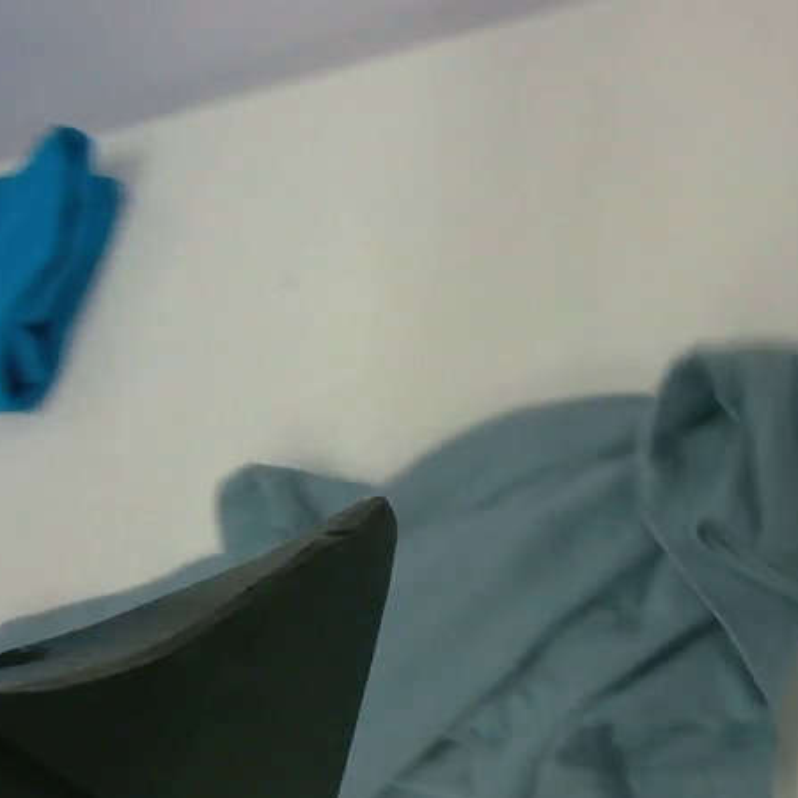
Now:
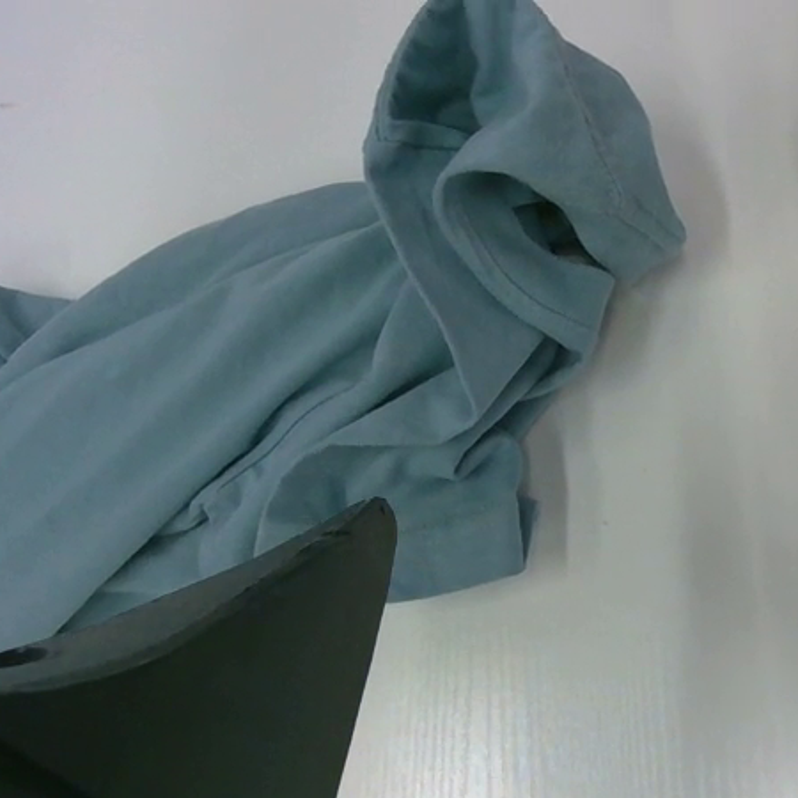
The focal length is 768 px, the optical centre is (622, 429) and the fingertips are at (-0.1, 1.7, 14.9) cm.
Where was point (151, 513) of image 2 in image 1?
[433, 721]
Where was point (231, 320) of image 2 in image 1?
[508, 538]
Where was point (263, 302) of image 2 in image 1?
[535, 529]
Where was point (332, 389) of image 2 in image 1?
[599, 621]
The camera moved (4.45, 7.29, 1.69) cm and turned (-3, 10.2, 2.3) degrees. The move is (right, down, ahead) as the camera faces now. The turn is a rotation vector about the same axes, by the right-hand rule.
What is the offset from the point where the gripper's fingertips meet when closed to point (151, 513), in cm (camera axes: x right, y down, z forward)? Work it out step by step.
In image 1: (433, 721)
Lens distortion: small
With the camera's turn undone = (433, 721) rotated by (3, -10.2, -2.3) degrees = (297, 702)
Shift in y = 702 − 513 = 189 px
Pixels from centre = 702 − 429 = 273 px
Depth = (focal length × move down − pixels from centre × move ahead) / shift = (768 × 7.29 − 273 × 1.69) / 189 = (5598.72 − 461.37) / 189 = 5137.35 / 189 = 27.2 cm
Right of the camera = (x − centre x) × depth / focal length = (151 − 622) × 27.2 / 768 = -16.7 cm
Down from the camera = (y − centre y) × depth / focal length = (513 − 429) × 27.2 / 768 = 3.0 cm
From the fingertips = (right, down, depth) − fingertips = (-16.7, 3.0, 27.2) − (-0.1, 1.7, 14.9) = (-16.6, 1.3, 12.3) cm
If I closed now, would that point be between the fingertips? no
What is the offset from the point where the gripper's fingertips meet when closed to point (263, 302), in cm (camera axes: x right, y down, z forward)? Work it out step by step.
In image 1: (535, 529)
Lens distortion: small
With the camera's turn undone = (535, 529) rotated by (3, -10.2, -2.3) degrees = (397, 497)
Shift in y = 497 − 302 = 195 px
Pixels from centre = 497 − 429 = 68 px
Depth = (focal length × move down − pixels from centre × move ahead) / shift = (768 × 7.29 − 68 × 1.69) / 195 = (5598.72 − 114.92) / 195 = 5483.8 / 195 = 28.1 cm
Right of the camera = (x − centre x) × depth / focal length = (263 − 622) × 28.1 / 768 = -13.1 cm
Down from the camera = (y − centre y) × depth / focal length = (302 − 429) × 28.1 / 768 = -4.6 cm
From the fingertips = (right, down, depth) − fingertips = (-13.1, -4.6, 28.1) − (-0.1, 1.7, 14.9) = (-13.0, -6.3, 13.2) cm
If I closed now, would that point be between the fingertips? no
